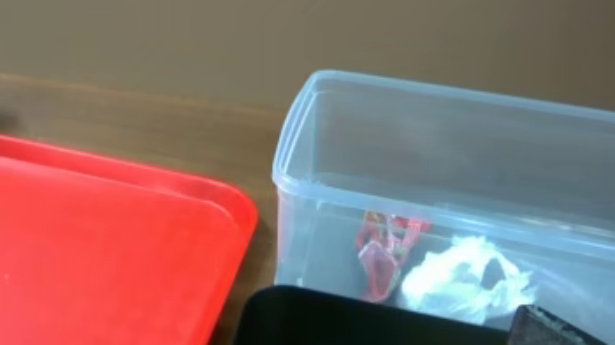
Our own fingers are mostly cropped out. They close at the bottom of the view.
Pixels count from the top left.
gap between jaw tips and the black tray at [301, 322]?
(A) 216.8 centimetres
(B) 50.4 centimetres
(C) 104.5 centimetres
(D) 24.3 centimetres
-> D
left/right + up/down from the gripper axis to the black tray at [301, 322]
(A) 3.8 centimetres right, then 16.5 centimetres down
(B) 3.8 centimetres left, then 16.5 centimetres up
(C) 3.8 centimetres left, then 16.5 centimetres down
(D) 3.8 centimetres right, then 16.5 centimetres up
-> A
